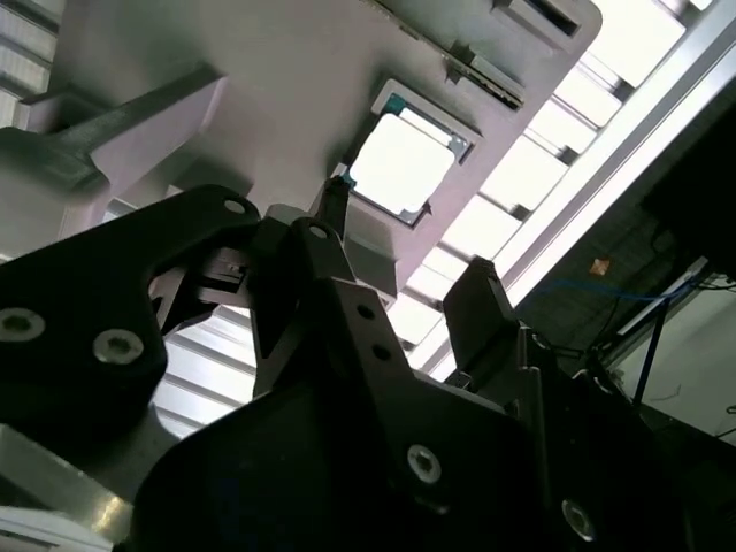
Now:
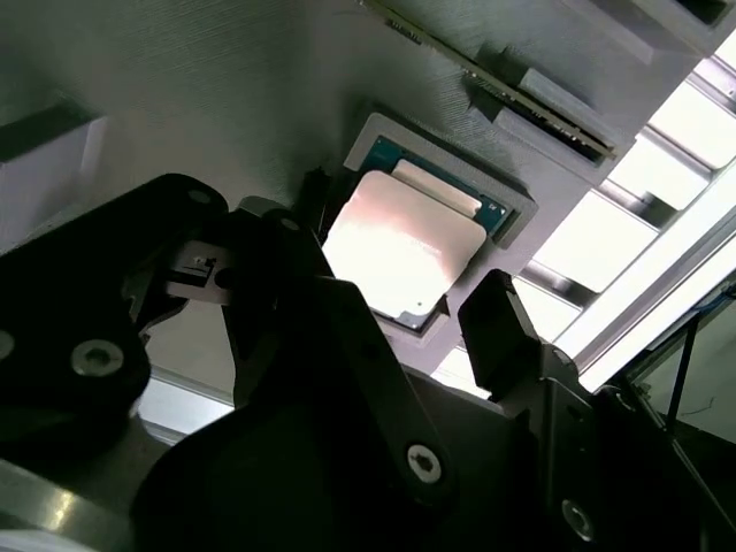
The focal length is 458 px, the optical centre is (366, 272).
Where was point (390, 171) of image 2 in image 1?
[398, 115]
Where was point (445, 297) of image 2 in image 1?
[429, 205]
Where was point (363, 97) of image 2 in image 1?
[383, 70]
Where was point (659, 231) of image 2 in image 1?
[568, 167]
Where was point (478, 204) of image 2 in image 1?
[450, 138]
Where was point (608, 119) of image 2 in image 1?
[529, 89]
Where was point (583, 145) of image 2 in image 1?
[508, 101]
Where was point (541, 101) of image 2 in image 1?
[484, 74]
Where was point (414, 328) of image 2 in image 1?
[409, 223]
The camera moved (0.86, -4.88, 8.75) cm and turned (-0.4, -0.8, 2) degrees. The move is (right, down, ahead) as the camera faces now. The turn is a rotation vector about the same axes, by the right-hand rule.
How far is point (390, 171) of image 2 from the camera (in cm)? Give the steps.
In image 1: (398, 115)
Lens distortion: small
Corrected for the turn = (398, 115) rotated by (0.4, 0.8, -2) degrees = (399, 110)
Disparity in y = 110 - 171 = -61 px
Pixels from centre = 110 - 272 = -162 px
Depth = (focal length * move down - pixels from centre * move ahead) / disparity = (458 * (-4.88) - (-162) * 8.75) / (-61) = (-2235.04 - (-1417.5)) / (-61) = -817.54 / (-61) = 13.4 cm
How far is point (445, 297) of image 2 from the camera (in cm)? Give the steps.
In image 1: (429, 205)
Lens distortion: small
Corrected for the turn = (429, 205) rotated by (0.4, 0.8, -2) degrees = (433, 199)
Disparity in y = 199 - 297 = -98 px
Pixels from centre = 199 - 272 = -73 px
Depth = (focal length * move down - pixels from centre * move ahead) / disparity = (458 * (-4.88) - (-73) * 8.75) / (-98) = (-2235.04 - (-638.75)) / (-98) = -1596.29 / (-98) = 16.3 cm
